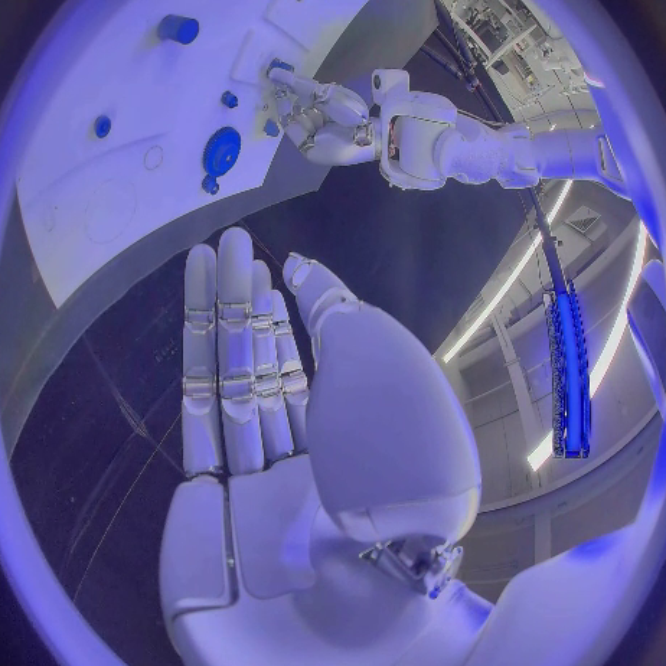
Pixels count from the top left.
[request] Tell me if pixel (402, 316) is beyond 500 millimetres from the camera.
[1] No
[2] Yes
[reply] 2
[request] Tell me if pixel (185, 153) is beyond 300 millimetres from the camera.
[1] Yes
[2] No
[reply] 2
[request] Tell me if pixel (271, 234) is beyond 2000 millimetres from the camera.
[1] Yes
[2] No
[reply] 2
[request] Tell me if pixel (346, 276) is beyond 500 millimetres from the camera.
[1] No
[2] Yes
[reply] 2
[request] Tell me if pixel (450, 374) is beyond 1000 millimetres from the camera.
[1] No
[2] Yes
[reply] 2
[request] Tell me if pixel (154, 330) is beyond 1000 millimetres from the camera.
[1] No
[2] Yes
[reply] 1
